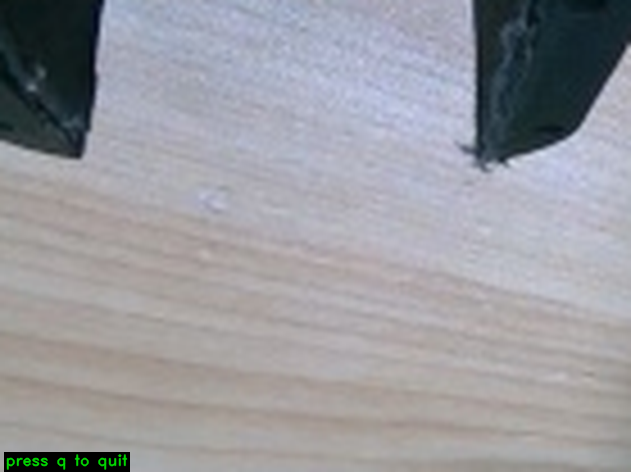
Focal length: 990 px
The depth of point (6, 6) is 8 cm.
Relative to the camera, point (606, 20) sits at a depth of 7 cm.
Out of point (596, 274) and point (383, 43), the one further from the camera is point (596, 274).
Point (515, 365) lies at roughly 17 cm from the camera.
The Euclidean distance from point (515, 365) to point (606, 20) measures 11 cm.
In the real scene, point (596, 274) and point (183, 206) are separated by 7 cm, point to point.
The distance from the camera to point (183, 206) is 15 cm.
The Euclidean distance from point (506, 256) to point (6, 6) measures 10 cm.
